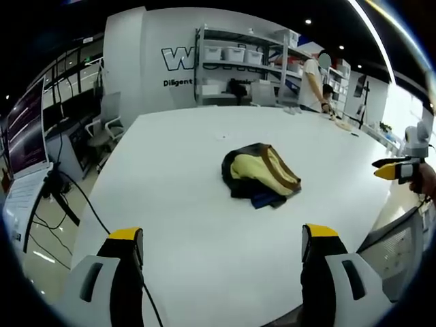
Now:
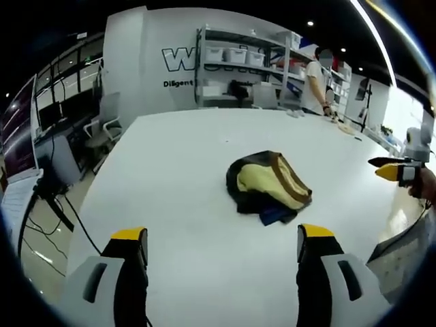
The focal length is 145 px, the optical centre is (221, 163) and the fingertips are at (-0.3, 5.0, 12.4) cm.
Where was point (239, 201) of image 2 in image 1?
[232, 188]
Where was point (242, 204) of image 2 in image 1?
[235, 190]
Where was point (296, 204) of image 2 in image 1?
[285, 191]
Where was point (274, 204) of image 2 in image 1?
[263, 189]
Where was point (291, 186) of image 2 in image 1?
[280, 174]
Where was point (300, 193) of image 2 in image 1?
[288, 181]
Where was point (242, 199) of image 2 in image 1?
[235, 186]
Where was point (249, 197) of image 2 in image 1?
[240, 183]
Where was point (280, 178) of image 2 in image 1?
[269, 166]
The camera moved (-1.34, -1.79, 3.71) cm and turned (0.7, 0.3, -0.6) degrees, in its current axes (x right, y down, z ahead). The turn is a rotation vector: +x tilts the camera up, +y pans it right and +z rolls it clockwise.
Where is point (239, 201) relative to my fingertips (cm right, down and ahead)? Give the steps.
Same point in image 1: (232, 188)
Lens distortion: too large to triangulate
Depth ≈ 29.5 cm
Right of the camera ≈ 3.8 cm
Down from the camera ≈ 8.1 cm
From the fingertips = (right, down, depth) - fingertips = (3.8, 8.1, 29.5) - (-0.3, 5.0, 12.4) = (4.1, 3.1, 17.1) cm
Is that point where the fingertips would close? no
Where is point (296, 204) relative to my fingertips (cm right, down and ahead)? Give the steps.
Same point in image 1: (285, 191)
Lens distortion: too large to triangulate
Depth ≈ 26.9 cm
Right of the camera ≈ 16.0 cm
Down from the camera ≈ 8.8 cm
From the fingertips = (right, down, depth) - fingertips = (16.0, 8.8, 26.9) - (-0.3, 5.0, 12.4) = (16.3, 3.8, 14.5) cm
Is that point where the fingertips would close? no
